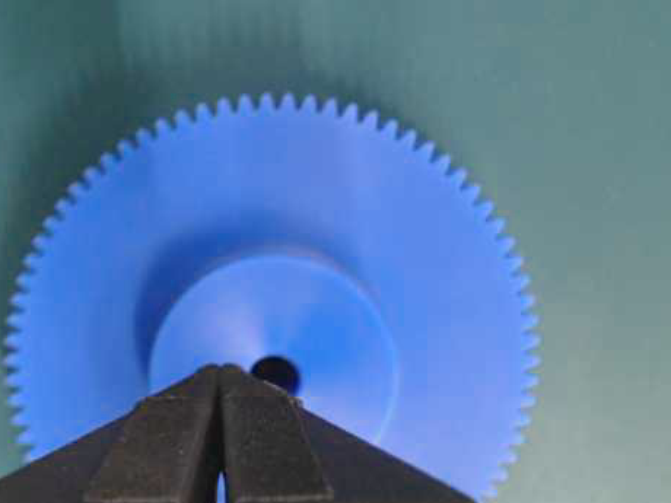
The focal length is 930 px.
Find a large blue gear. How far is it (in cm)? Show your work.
Position in the image: (381, 219)
Edge pixels: (24, 264), (530, 311)
Size in pixels = √((530 - 24)² + (311 - 264)²) = 508 px
Physical size ≈ 12.3 cm
Depth = focal length × physical size / size in pixels = 930 × 12.3 / 508 = 22.5 cm
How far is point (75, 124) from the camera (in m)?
0.226
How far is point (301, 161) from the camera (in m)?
0.218
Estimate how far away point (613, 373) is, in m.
0.239
